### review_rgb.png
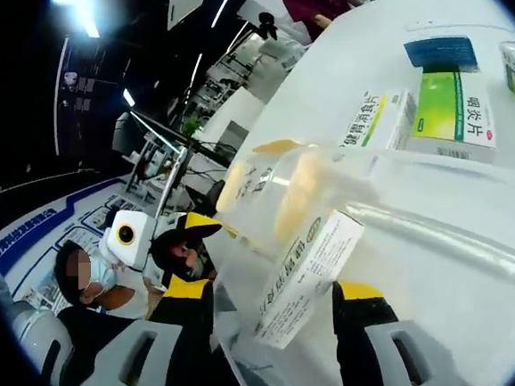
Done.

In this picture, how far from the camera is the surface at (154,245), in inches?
Approximately 9.1 inches.

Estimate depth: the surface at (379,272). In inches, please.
Approximately 4.6 inches.

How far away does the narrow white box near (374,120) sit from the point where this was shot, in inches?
Approximately 5.9 inches.

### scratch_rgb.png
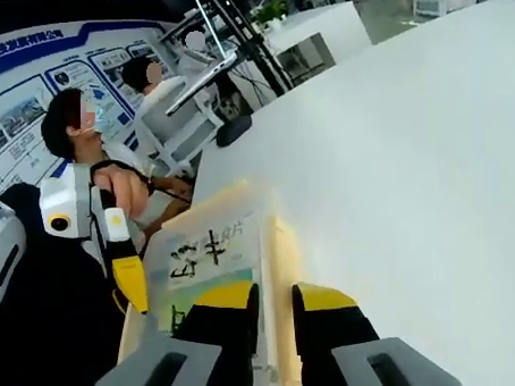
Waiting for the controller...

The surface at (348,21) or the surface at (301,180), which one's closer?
The surface at (301,180).

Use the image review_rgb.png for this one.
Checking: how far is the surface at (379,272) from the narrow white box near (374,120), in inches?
Approximately 5.5 inches.

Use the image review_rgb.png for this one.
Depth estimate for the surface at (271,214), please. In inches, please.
Approximately 9.7 inches.

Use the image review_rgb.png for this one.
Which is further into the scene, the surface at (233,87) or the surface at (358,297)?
The surface at (233,87).

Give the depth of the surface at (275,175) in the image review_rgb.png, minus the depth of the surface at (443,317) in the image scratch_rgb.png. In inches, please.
6.4 inches.

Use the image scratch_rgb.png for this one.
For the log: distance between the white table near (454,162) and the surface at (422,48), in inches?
Approximately 14.1 inches.

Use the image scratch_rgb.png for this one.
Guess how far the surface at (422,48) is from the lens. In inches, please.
Approximately 13.9 inches.

